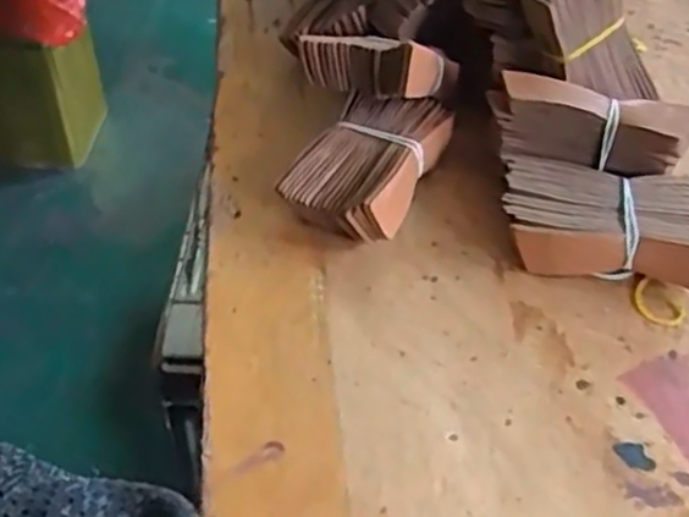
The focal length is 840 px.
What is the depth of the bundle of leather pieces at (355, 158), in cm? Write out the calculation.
Opposite edges: (431, 98), (350, 238)
Physical size ~ 10.5 cm
Size in the image = sqrt((431 - 350)**2 + (238 - 98)**2) = 162 px
Distance from the camera = focal length * physical size / size in the image = 840 * 10.5 / 162 = 54.4 cm
